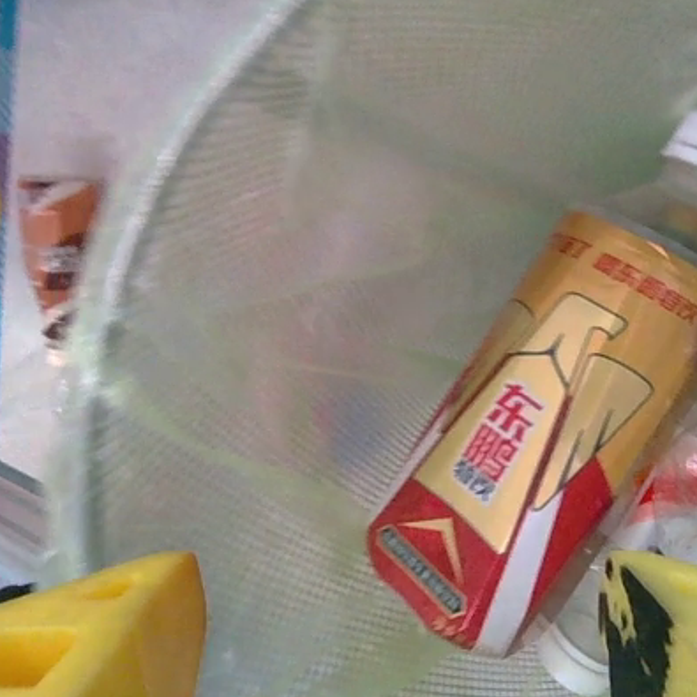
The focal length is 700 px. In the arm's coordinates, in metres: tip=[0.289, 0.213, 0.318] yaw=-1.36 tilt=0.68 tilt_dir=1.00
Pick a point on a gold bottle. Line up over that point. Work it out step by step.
Gold bottle: at (574, 413)
Going straight down, the gripper lands at: (617, 445)
Gap right in the picture ≈ -0.011 m
Gap up in the picture ≈ 0.011 m
Picture right, in the arm's axes = (cos(yaw), sin(yaw)) = (cos(-1.36), sin(-1.36)) = (0.209, -0.978)
Picture up, in the arm's axes = (-sin(yaw), cos(yaw)) = (0.978, 0.209)
Move = gap right × picture right + gap up × picture up = -0.011 × (0.209, -0.978) + 0.011 × (0.978, 0.209) = (0.008, 0.013) m
New position = tip + move = (0.289, 0.213) + (0.008, 0.013) = (0.297, 0.226) m
Length of the move = √(0.008² + 0.013²) = 0.015 m
Already lined up (within 0.02 m)? 0.015 < 0.02, so yes
